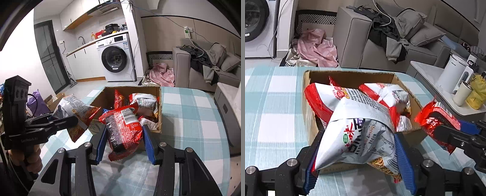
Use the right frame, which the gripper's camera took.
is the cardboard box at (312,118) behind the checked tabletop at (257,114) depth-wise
Nope
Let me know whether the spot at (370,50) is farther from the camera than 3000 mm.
Nope
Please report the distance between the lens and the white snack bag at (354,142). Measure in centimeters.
9.6 cm
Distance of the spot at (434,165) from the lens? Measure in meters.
0.076 m
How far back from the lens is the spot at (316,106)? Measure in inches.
4.6 in
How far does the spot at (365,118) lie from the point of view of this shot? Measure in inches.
4.0 in
